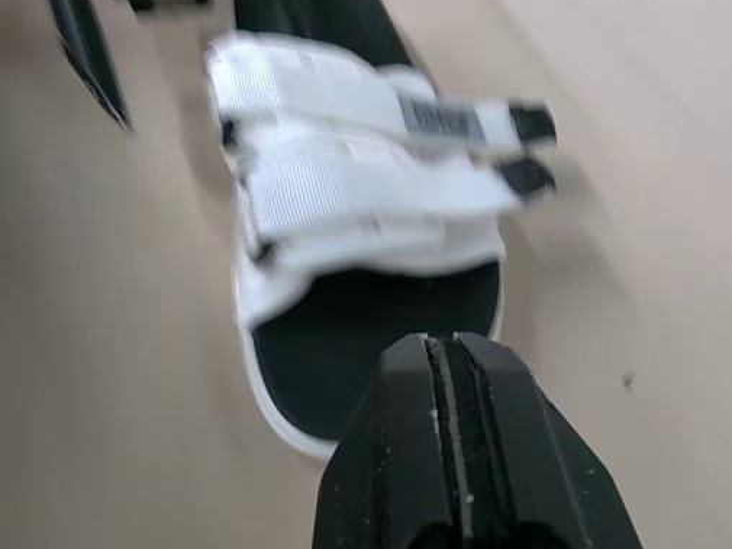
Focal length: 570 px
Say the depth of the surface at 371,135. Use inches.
7.7 inches

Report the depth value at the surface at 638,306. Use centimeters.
21.4 centimeters

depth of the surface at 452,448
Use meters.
0.062 meters

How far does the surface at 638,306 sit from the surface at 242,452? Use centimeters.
15.5 centimeters

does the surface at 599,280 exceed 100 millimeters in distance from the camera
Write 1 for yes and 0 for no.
1

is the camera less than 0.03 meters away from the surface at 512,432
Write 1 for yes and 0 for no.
0

